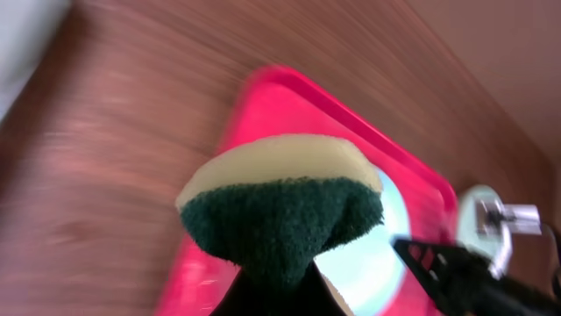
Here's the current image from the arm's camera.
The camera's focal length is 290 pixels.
Q: Distance between end-effector fingertips and the red tray at [285, 105]? No need to be exact.
A: 22 cm
